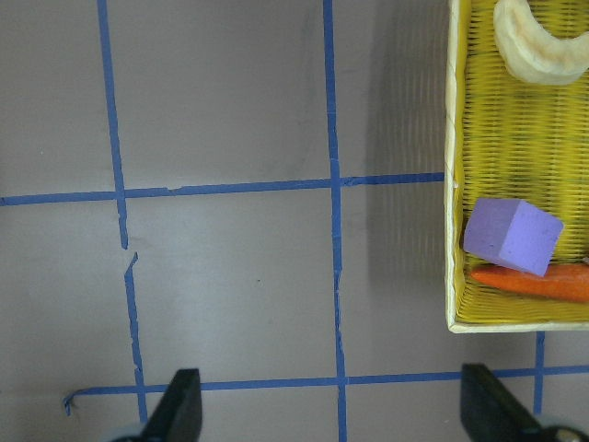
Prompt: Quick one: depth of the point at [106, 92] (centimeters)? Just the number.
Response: 46.4

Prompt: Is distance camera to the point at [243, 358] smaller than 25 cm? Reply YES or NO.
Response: NO

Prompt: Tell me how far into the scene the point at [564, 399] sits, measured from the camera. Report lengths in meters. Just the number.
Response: 0.502

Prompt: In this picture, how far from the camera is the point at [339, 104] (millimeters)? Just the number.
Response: 461

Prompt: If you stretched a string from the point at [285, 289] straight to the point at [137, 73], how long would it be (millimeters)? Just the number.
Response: 288

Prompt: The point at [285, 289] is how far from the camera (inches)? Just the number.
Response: 19.3

